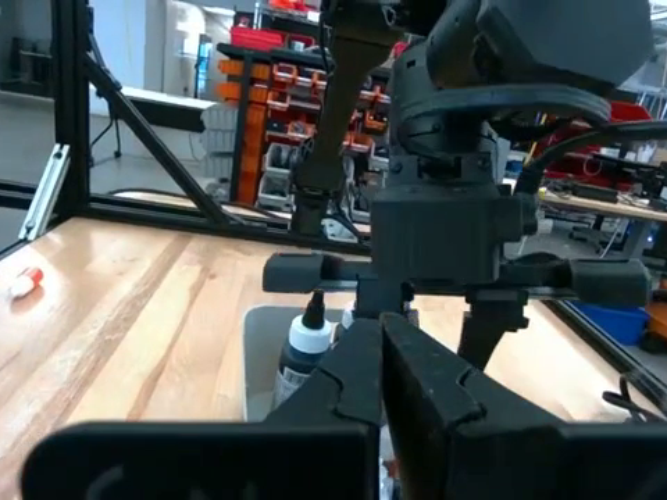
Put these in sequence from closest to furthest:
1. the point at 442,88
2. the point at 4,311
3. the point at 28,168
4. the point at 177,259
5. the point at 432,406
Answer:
1. the point at 432,406
2. the point at 442,88
3. the point at 4,311
4. the point at 177,259
5. the point at 28,168

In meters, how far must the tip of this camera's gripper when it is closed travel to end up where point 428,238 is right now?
0.07

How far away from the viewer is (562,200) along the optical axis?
237.5 cm

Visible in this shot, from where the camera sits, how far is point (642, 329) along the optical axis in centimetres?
249.7

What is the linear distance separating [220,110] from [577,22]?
102.79 inches

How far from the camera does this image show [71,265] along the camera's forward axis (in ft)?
1.74

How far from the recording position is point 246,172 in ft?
8.28

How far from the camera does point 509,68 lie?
15.2cm

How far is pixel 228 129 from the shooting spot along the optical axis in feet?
8.37

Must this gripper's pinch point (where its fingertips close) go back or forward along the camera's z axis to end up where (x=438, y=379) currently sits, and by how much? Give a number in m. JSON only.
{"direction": "back", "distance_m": 0.040}

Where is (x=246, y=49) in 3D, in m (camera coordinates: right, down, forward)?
(-0.441, -1.020, 2.284)

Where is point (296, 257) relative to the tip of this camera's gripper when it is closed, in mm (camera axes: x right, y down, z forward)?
(-30, -15, 129)

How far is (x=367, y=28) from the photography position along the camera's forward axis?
473 mm

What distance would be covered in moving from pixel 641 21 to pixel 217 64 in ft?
8.38

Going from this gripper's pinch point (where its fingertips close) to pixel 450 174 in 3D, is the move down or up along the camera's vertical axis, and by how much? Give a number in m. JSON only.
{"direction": "up", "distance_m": 0.055}

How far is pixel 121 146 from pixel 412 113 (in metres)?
3.96

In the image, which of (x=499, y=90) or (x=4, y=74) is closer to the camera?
(x=499, y=90)

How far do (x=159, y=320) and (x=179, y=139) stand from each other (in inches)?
127.07

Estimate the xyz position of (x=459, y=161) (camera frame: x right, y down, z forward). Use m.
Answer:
(0.059, -0.041, 0.210)

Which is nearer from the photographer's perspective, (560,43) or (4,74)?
(560,43)

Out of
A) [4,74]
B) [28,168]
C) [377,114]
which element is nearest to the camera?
[377,114]

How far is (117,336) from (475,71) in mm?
384

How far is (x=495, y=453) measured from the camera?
1.76 inches

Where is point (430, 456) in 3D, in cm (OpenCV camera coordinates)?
(1.4, 3.0, 6.6)

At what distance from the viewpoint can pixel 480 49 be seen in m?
0.16

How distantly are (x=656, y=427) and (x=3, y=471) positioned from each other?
344mm

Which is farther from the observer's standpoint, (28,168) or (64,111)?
(28,168)
